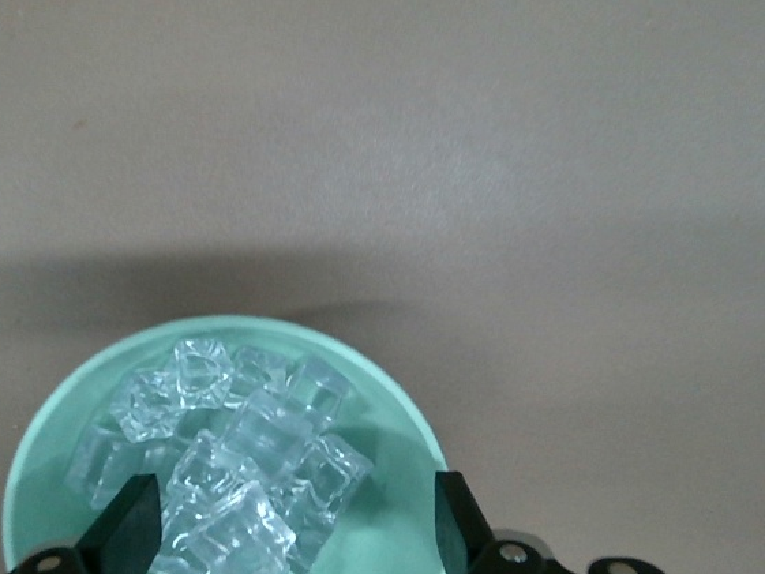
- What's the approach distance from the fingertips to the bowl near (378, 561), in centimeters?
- Measured along the approach axis, the fingertips are short of the bowl near (378, 561) by 1.5 centimeters.
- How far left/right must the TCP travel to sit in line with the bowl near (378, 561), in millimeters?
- Lining my fingers up with the bowl near (378, 561) takes a sideways move of 27 millimeters right.
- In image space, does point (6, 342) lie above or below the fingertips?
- Point (6, 342) appears above the fingertips in the picture.
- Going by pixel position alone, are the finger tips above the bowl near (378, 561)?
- Yes.
